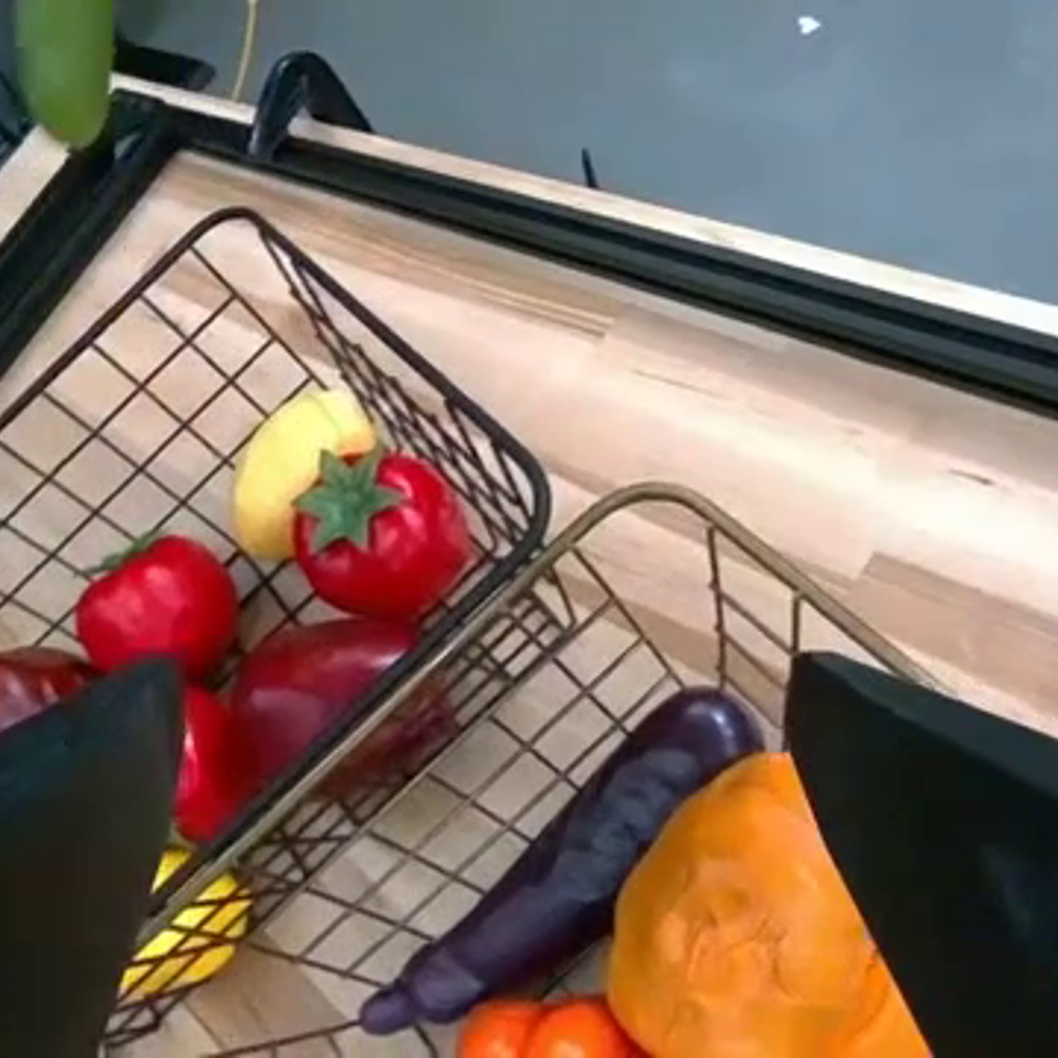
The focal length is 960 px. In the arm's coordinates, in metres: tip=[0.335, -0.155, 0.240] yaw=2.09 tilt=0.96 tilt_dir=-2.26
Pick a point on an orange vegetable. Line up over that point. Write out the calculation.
Orange vegetable: pixel (747, 941)
Spot straight below the gripper: (750, 907)
Error right in the image ≈ -0.002 m
Error up in the image ≈ -0.008 m
Image right, in the arm's axes = (cos(yaw), sin(yaw)) = (cos(2.09), sin(2.09)) = (-0.496, 0.868)
Image up, in the arm's axes = (-sin(yaw), cos(yaw)) = (-0.868, -0.496)
Move = error right * image right + error up * image up = -0.002 * (-0.496, 0.868) + (-0.008) * (-0.868, -0.496) = (0.008, 0.002) m
New position = tip + move = (0.335, -0.155) + (0.008, 0.002) = (0.343, -0.153) m
Length of the move = sqrt(0.008^2 + 0.002^2) = 0.008 m
Lined up already (within 0.02 m)? 0.008 < 0.02, so yes
